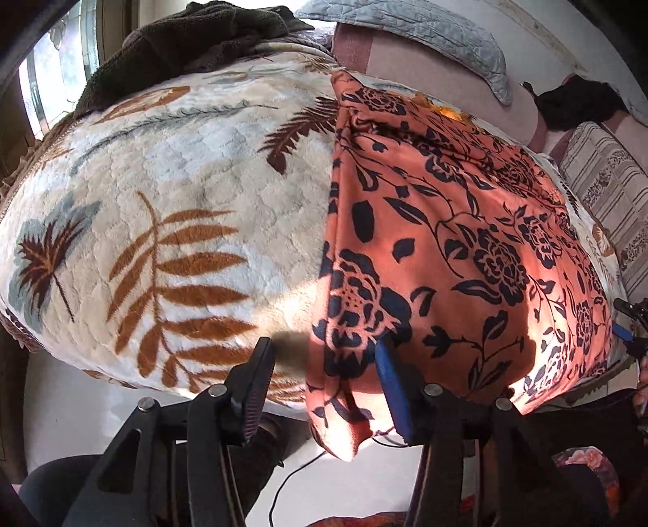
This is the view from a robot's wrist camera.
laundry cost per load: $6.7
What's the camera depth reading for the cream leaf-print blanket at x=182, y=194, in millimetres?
142 mm.
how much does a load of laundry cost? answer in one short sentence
a load of laundry costs $6.7.
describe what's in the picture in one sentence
two black gripper jaws are in front of a bed covered with a patterned spread, with an orange floral cloth laid over it and some cushions and fabrics behind.
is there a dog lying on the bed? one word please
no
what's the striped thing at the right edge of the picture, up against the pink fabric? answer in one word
cushion
